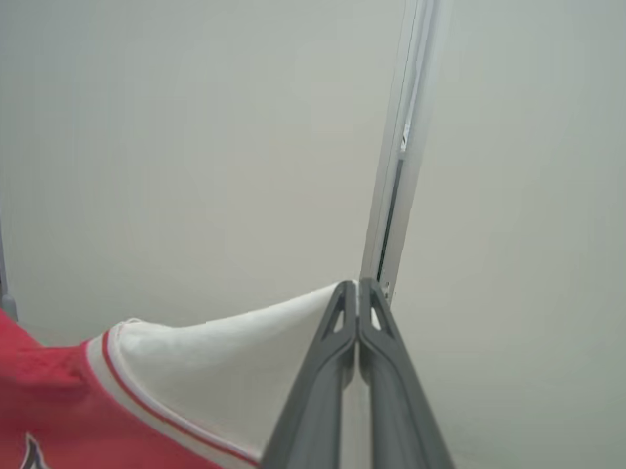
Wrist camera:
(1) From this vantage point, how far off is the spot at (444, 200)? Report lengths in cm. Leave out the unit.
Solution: 58.8
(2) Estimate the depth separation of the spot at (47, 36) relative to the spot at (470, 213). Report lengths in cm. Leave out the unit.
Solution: 23.2
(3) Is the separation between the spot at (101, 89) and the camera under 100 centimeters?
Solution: yep
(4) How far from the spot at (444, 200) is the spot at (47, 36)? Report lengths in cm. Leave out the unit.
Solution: 95.1
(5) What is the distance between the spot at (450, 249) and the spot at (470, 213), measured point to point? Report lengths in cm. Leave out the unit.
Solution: 7.6
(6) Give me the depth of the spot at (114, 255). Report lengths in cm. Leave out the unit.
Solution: 83.3
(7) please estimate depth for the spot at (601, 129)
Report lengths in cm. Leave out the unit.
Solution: 48.3
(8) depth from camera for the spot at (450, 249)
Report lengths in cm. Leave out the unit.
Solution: 59.3
